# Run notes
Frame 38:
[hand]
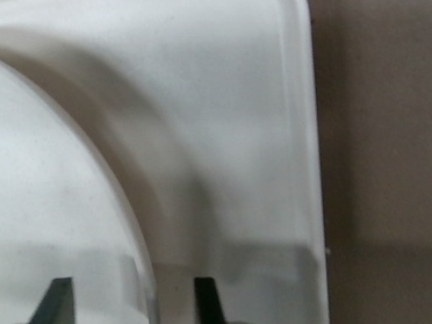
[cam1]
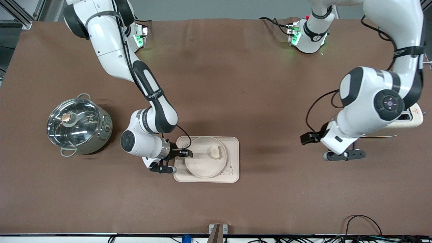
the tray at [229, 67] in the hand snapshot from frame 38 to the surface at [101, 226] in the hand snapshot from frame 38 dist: 74 mm
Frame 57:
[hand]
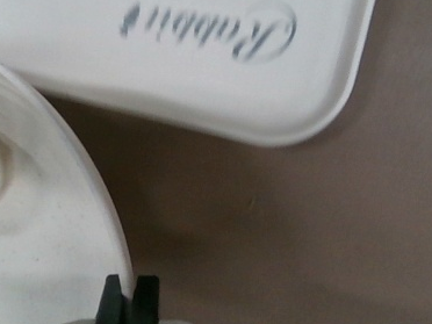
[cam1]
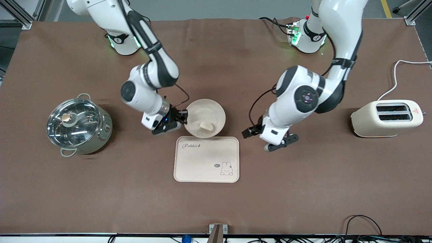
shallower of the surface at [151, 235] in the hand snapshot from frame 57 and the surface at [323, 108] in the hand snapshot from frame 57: the surface at [323, 108] in the hand snapshot from frame 57
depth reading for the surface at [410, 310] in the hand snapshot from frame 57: 204 mm
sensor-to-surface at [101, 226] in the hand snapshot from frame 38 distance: 162 mm
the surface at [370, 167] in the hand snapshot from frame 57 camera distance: 201 mm
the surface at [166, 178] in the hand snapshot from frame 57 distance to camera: 224 mm
